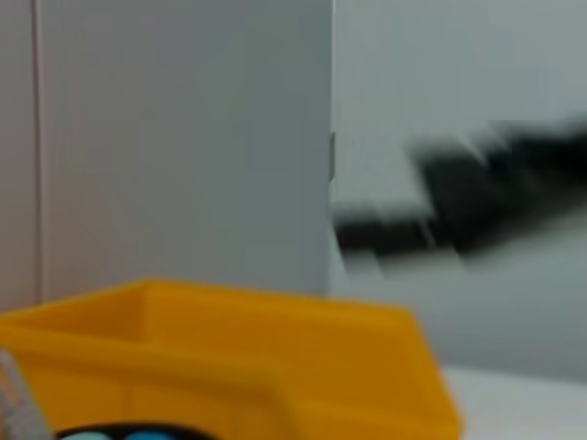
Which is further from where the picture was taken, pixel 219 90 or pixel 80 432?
pixel 219 90

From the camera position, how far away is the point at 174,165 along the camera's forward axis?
2.356 ft

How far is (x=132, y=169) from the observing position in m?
0.676

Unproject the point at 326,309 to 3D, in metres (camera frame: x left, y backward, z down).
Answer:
(-0.019, -0.577, 0.051)

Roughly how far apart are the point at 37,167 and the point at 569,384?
48.5 centimetres

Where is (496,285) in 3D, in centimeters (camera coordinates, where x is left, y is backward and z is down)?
(-19.0, -94.4, 6.2)

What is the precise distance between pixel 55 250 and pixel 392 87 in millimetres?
430

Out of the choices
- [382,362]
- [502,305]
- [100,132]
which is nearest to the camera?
[382,362]

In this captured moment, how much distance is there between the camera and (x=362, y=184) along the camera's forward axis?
96.0cm

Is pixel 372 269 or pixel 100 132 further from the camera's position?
pixel 372 269

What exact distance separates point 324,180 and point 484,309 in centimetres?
19.3

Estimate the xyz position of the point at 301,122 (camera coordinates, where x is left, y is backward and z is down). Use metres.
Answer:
(-0.007, -0.896, -0.087)

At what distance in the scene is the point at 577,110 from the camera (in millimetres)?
913

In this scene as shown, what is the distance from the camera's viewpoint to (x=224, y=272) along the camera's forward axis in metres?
0.790

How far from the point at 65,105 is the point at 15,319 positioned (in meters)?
0.138

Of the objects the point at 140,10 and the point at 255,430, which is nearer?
the point at 255,430

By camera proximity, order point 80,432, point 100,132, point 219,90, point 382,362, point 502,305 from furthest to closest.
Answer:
point 502,305, point 219,90, point 100,132, point 382,362, point 80,432

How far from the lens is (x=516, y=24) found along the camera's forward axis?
91.6 centimetres

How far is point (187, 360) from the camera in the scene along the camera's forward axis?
46.4 cm

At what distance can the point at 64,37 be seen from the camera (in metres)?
0.609

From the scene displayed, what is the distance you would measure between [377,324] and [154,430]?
173mm

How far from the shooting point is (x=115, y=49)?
25.67 inches

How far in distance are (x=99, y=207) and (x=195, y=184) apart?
112mm
